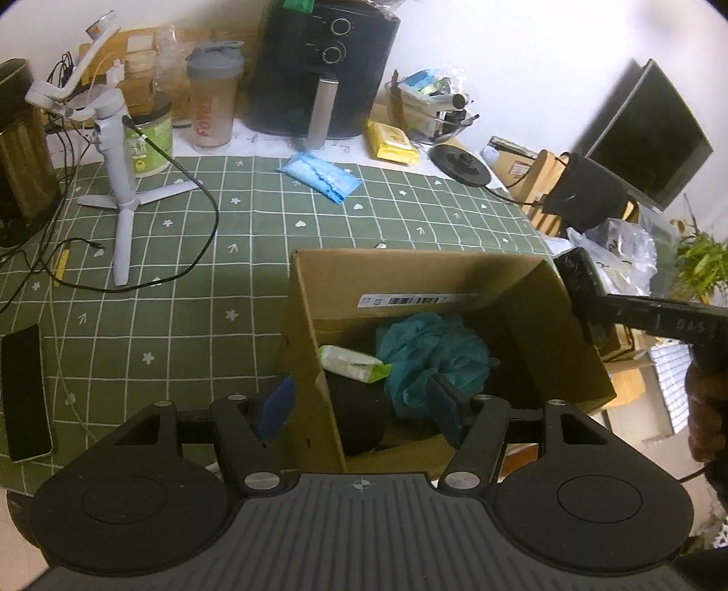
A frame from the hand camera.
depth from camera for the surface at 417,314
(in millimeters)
About 314 millimeters from the camera.

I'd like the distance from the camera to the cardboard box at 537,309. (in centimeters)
Estimated at 32.6 centimeters.

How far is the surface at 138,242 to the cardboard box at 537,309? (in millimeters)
Close to 493 millimeters.

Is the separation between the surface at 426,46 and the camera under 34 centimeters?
nope

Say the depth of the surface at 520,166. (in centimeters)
111.3 centimeters, roughly.

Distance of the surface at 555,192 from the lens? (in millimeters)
About 718 millimeters from the camera.

